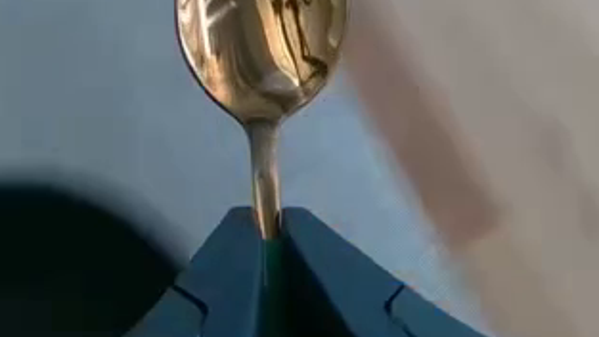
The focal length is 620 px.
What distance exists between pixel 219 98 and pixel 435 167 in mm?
197

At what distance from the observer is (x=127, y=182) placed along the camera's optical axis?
0.276 m

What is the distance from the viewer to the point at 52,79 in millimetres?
287

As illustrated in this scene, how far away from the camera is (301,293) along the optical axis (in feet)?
0.274

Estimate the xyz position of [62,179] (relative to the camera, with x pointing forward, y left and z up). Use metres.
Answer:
(0.273, 0.109, -0.005)

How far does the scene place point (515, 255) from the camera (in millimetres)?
288

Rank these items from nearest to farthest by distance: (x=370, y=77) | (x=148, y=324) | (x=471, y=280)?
(x=148, y=324) < (x=471, y=280) < (x=370, y=77)

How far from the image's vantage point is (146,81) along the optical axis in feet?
0.957

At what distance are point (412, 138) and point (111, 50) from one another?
0.151 meters

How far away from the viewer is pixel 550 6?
32.8 centimetres

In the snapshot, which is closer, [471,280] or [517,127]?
[471,280]

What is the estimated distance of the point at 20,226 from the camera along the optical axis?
0.700 feet

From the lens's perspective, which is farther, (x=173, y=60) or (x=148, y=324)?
(x=173, y=60)

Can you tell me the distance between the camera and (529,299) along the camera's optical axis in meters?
0.283

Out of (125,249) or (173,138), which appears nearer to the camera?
(125,249)

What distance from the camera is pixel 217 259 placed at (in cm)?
8.2

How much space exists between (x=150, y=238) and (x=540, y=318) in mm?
175

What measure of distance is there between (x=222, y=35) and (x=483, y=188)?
209 millimetres

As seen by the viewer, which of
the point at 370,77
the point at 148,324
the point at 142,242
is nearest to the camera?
the point at 148,324

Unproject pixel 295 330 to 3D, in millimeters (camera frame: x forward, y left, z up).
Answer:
(89, 1, -22)

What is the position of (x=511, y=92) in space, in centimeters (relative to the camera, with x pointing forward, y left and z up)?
(31.1, -10.1, 3.7)

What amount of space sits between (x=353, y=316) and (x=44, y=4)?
0.931 ft

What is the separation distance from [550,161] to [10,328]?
0.810 ft
